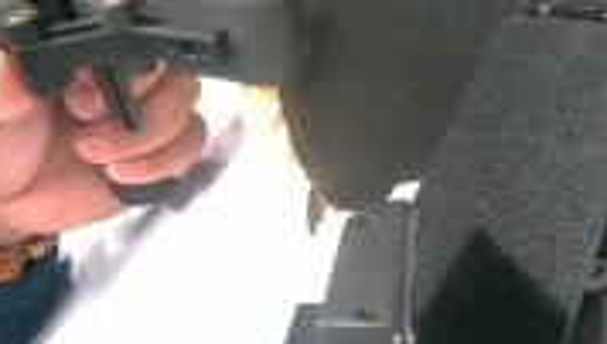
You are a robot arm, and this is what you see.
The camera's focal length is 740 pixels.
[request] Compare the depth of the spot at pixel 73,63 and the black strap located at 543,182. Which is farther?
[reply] the spot at pixel 73,63
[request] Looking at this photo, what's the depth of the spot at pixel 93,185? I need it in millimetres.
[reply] 293 millimetres
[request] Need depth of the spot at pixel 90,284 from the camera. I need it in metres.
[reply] 0.333 metres
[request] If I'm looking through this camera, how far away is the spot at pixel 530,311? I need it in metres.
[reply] 0.089 metres
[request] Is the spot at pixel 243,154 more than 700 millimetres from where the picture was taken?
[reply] no
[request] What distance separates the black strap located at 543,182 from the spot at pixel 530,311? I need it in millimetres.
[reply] 18 millimetres
